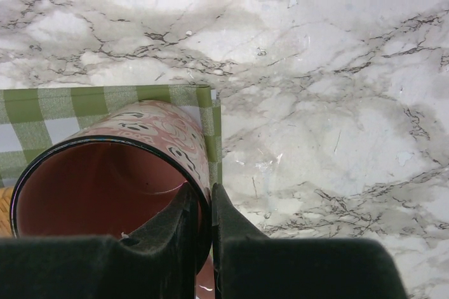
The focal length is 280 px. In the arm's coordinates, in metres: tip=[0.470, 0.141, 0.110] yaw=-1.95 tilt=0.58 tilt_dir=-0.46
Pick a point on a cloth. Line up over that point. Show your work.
Cloth: at (5, 124)
Going straight down, the gripper lands at: (204, 147)
Error right in the picture ≈ -0.156 m
Error up in the picture ≈ 0.023 m
Picture right, in the arm's axes = (cos(yaw), sin(yaw)) = (cos(-1.95), sin(-1.95)) = (-0.370, -0.929)
Picture up, in the arm's axes = (-sin(yaw), cos(yaw)) = (0.929, -0.370)
Move = error right * picture right + error up * picture up = -0.156 * (-0.370, -0.929) + 0.023 * (0.929, -0.370) = (0.079, 0.136) m
Target = tip + move = (0.470, 0.141) + (0.079, 0.136) = (0.549, 0.277) m
Distance to move = sqrt(0.079^2 + 0.136^2) = 0.157 m
Lined up already (within 0.02 m)? 0.157 >= 0.02, so no
